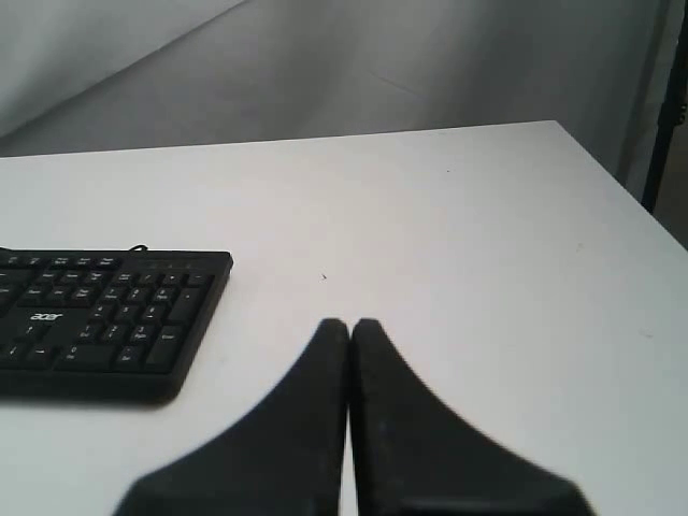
TCP to the keyboard near (101, 325) along tool axis = 21 cm.
the keyboard near (101, 325) horizontal side vs hand = Left.
